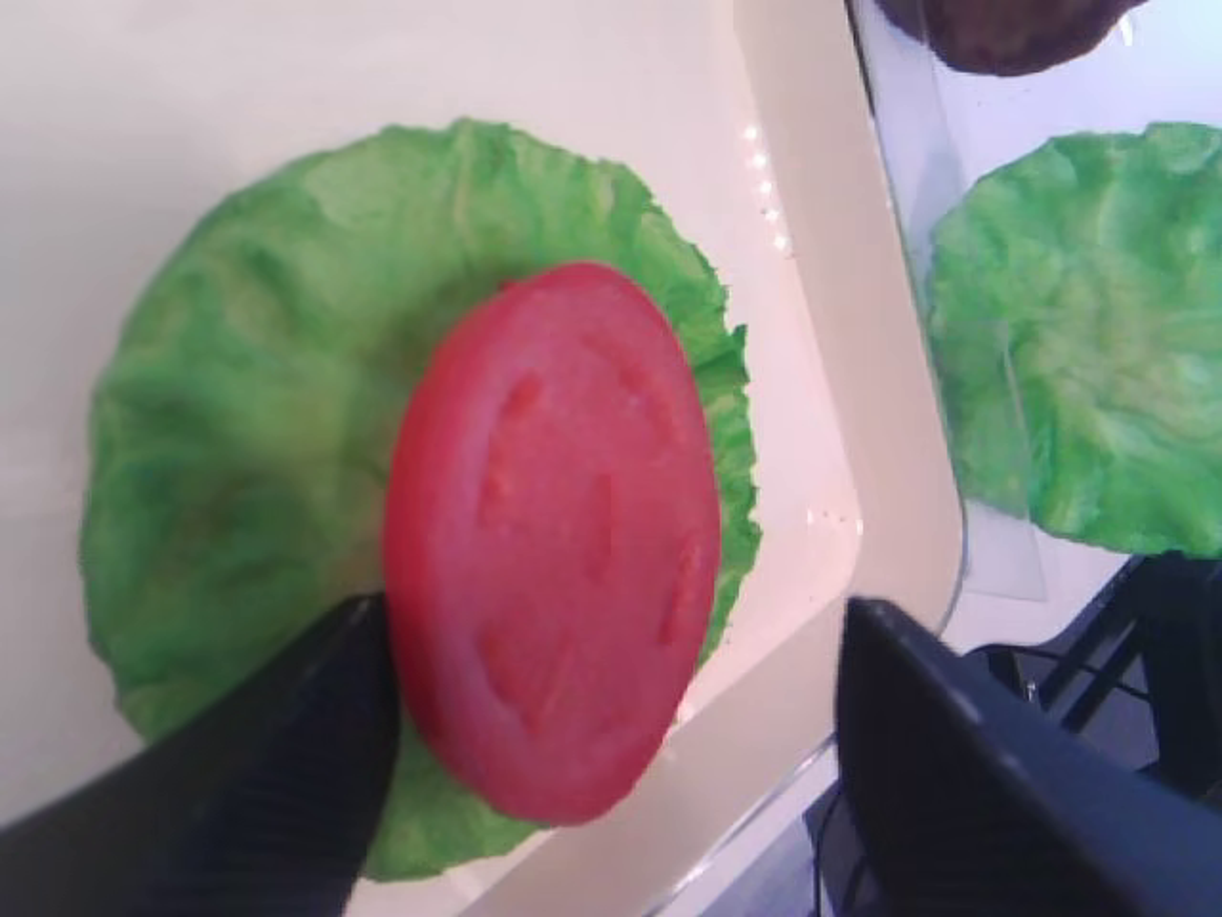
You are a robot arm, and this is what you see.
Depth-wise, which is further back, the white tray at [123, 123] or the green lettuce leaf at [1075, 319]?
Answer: The green lettuce leaf
